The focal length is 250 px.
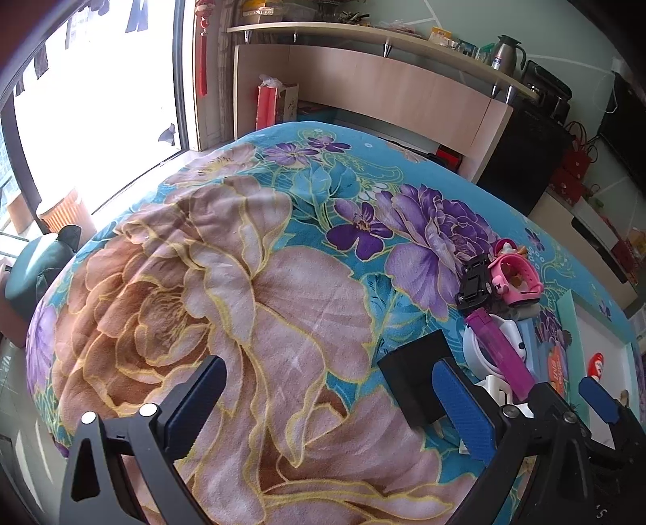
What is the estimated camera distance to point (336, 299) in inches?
7.12

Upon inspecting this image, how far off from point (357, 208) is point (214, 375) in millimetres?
202

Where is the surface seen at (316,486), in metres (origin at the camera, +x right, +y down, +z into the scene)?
(-0.006, 0.114, 0.107)

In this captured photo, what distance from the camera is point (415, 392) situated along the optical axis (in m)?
0.12

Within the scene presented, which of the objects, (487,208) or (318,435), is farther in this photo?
(487,208)

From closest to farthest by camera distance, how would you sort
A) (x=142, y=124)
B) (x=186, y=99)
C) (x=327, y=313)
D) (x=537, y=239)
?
(x=327, y=313), (x=537, y=239), (x=186, y=99), (x=142, y=124)

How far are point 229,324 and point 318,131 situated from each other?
366 millimetres

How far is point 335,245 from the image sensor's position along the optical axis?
21.4cm

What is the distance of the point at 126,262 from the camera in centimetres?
15.3

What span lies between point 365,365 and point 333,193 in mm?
183

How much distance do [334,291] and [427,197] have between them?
20.6 centimetres

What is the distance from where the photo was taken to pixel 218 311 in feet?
0.52

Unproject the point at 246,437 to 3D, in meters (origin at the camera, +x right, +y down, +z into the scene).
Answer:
(-0.047, 0.089, 0.118)

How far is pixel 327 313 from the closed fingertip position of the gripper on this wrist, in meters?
0.04

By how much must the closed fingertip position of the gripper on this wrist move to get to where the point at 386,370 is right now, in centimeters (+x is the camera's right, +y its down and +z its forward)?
(3.7, 1.9, 1.6)

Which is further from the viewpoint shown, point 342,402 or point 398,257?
point 398,257

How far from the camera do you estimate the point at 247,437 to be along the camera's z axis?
0.389 ft

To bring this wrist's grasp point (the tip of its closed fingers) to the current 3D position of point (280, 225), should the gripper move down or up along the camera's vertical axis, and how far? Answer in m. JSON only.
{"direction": "up", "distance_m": 0.086}

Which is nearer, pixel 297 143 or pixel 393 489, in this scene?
pixel 393 489

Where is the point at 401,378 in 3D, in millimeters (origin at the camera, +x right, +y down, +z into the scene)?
(43, 54, 133)

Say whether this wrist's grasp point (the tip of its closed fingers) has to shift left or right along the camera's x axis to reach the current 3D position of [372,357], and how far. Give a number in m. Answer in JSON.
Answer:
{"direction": "right", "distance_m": 0.030}

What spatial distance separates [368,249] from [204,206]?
0.16 m

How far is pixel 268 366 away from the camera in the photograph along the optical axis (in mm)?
145

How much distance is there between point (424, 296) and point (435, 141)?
57.77 inches

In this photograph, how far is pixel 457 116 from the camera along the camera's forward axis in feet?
3.14

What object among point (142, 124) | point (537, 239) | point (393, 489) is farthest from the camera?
point (142, 124)

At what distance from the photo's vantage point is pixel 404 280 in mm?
205
